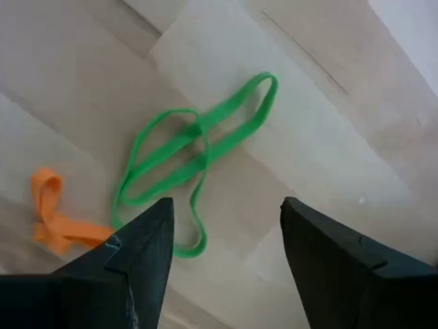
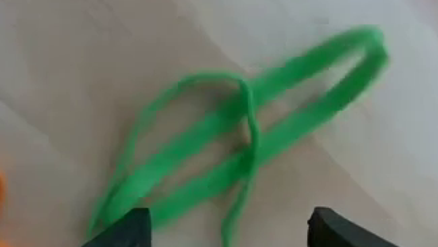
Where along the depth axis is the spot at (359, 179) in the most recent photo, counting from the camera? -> Approximately 12.3 cm.
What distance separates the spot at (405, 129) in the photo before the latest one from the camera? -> It's 15.7 cm away.
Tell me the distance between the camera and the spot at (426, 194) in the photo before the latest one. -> Close to 17.0 cm.
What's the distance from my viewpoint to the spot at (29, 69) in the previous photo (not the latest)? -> 10.6 cm or so.
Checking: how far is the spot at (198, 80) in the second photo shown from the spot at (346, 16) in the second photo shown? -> Estimated: 4.1 cm.
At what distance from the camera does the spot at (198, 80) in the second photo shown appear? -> Approximately 10.9 cm.
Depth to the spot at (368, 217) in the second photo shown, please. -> Around 12.5 cm.
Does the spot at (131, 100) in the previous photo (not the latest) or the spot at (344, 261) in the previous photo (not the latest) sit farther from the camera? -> My answer is the spot at (131, 100) in the previous photo (not the latest).
